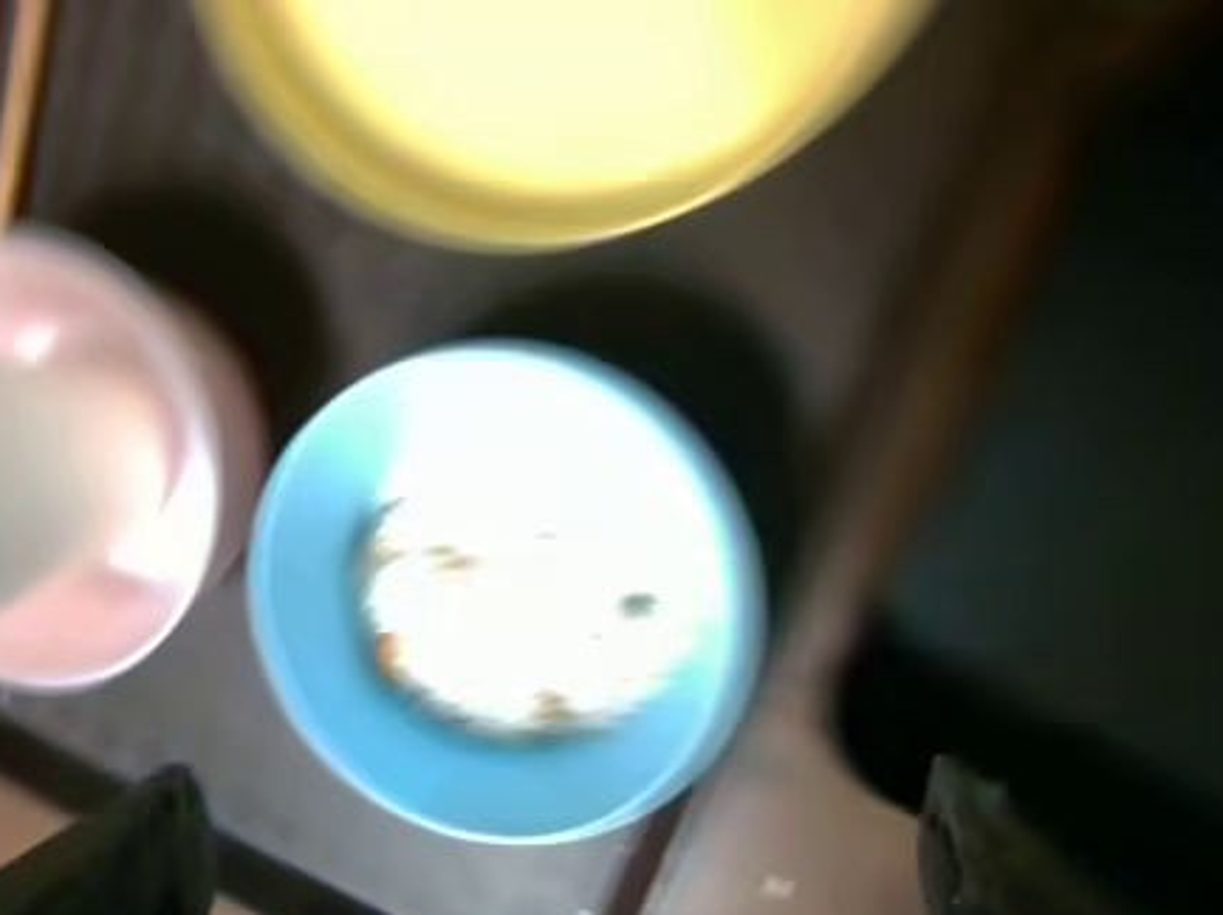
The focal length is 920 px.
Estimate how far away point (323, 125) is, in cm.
23.8
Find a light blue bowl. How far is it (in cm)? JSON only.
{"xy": [521, 410], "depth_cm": 23.8}
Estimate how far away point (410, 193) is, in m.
0.24
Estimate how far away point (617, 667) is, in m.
0.25
